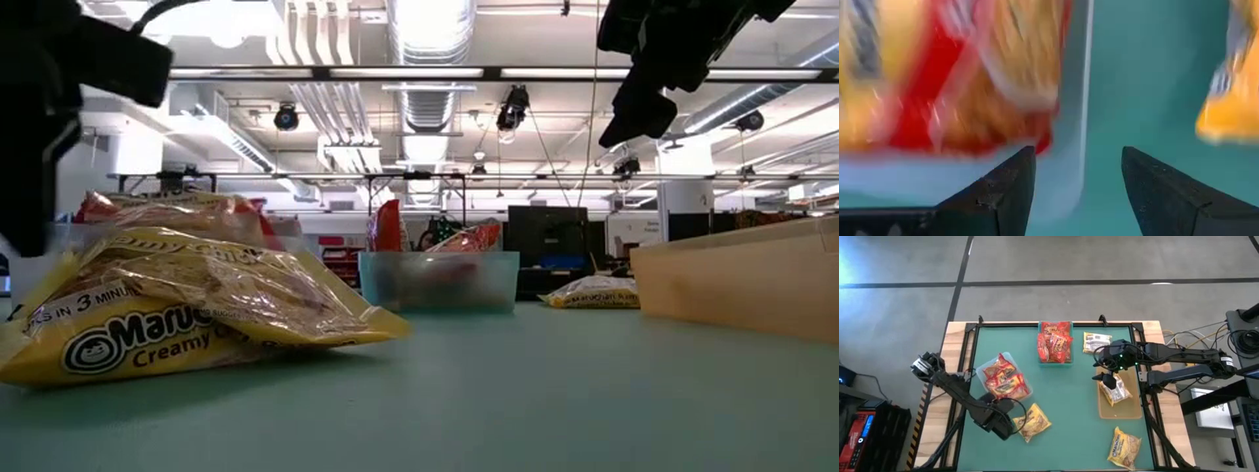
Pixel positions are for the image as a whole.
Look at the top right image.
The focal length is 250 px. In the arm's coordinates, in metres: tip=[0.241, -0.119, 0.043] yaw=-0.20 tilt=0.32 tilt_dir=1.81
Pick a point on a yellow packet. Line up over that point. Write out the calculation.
Yellow packet: at (1252, 74)
Going straight down, the gripper lands at: (1083, 140)
Error right in the picture ≈ 0.068 m
Error up in the picture ≈ 0.036 m
Picture right, in the arm's axes = (cos(yaw), sin(yaw)) = (cos(-0.20), sin(-0.20)) = (0.980, -0.199)
Picture up, in the arm's axes = (-sin(yaw), cos(yaw)) = (0.199, 0.980)
Move = error right · picture right + error up · picture up = 0.068 · (0.980, -0.199) + 0.036 · (0.199, 0.980) = (0.074, 0.022) m
Goal = tip + move = (0.241, -0.119) + (0.074, 0.022) = (0.315, -0.097) m
Length of the move = √(0.074² + 0.022²) = 0.077 m
Already lined up (within 0.02 m)? 0.077 ≥ 0.02, so no
